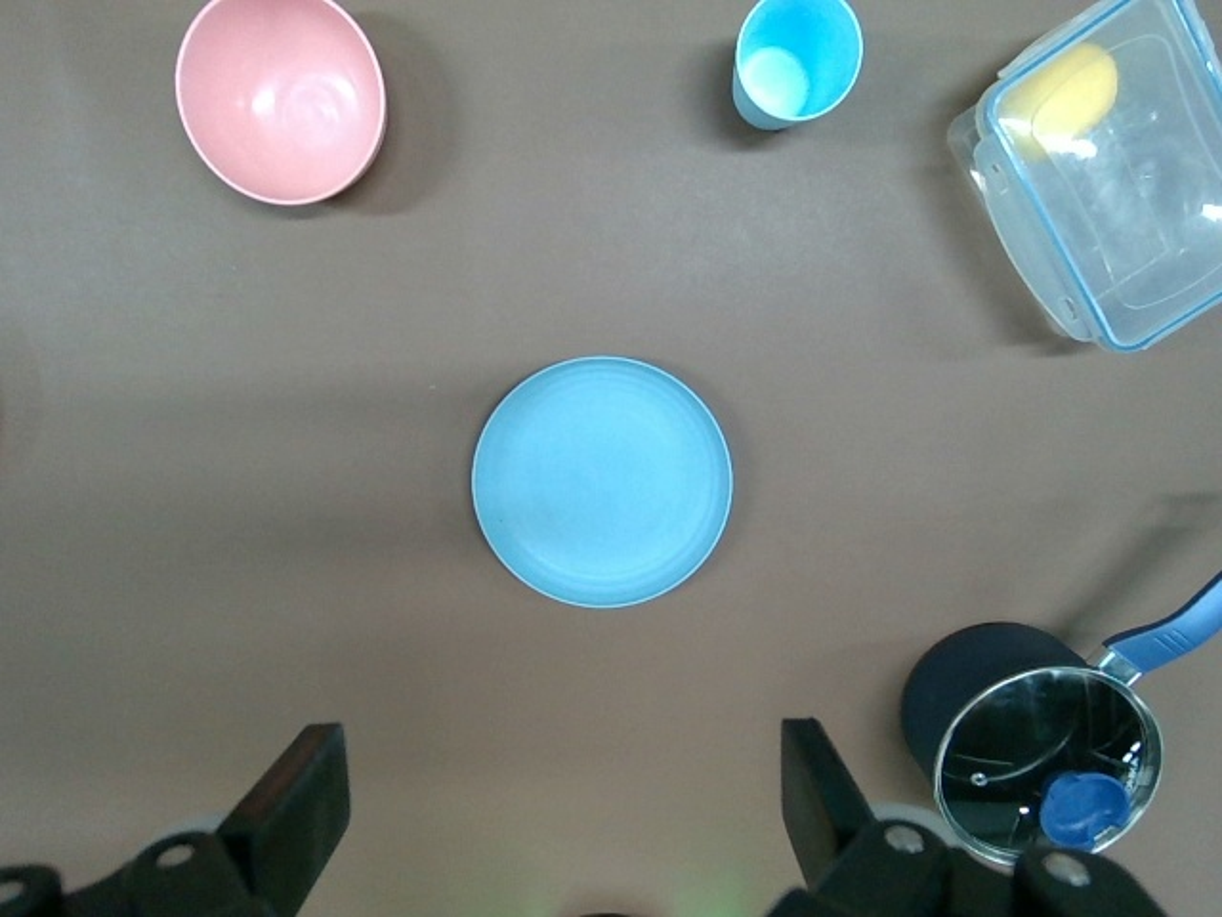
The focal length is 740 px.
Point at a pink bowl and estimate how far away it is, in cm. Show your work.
Location: (277, 81)
Endpoints: (178, 102), (384, 102)
Apparent span = 384 - 178 = 206 px
Real span ≈ 13.3 cm
Depth = focal length * real span / apparent span = 740 * 13.3 / 206 = 47.8 cm
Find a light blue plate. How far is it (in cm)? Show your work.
Location: (600, 476)
Endpoints: (472, 482), (732, 482)
Apparent span = 732 - 472 = 260 px
Real span ≈ 20.3 cm
Depth = focal length * real span / apparent span = 740 * 20.3 / 260 = 57.8 cm
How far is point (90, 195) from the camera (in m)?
0.546
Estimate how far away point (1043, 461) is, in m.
0.585
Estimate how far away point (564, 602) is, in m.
0.614
